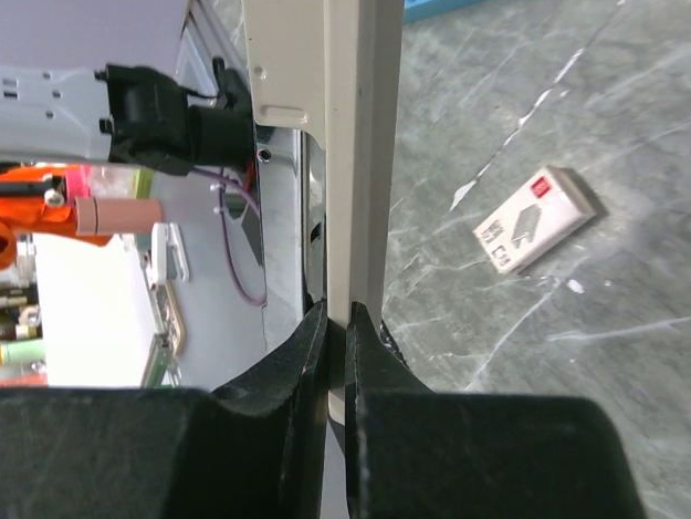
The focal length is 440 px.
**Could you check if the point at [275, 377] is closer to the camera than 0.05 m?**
nope

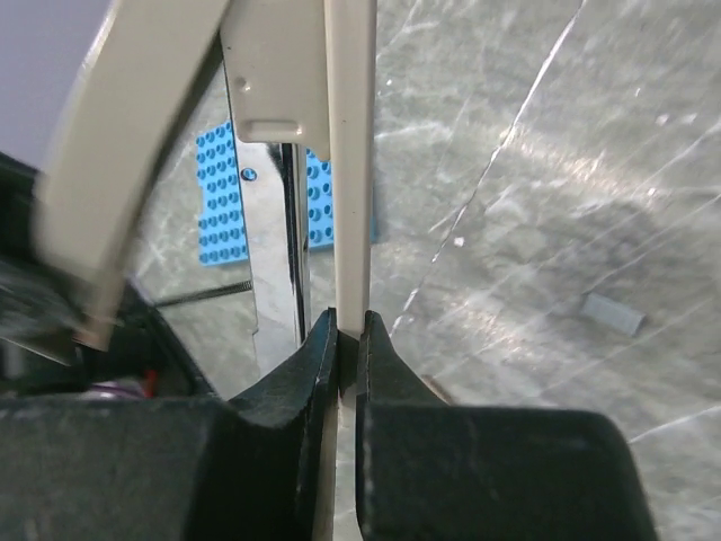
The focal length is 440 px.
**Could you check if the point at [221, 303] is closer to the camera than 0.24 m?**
nope

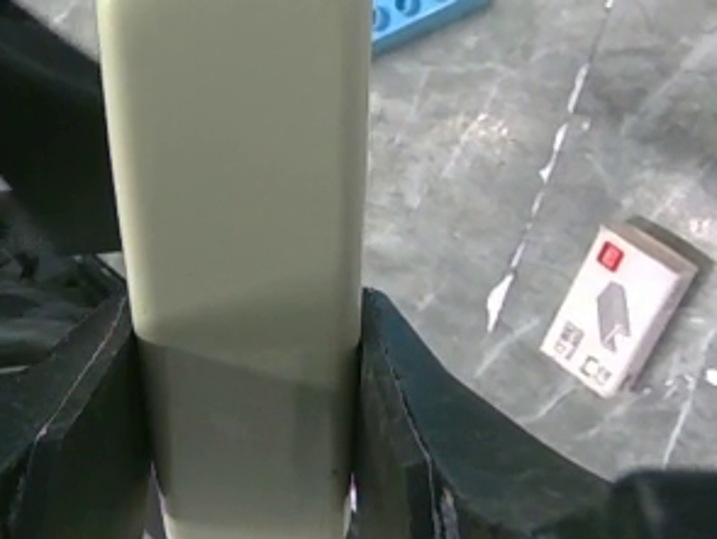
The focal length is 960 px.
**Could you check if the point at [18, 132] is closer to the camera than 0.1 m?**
nope

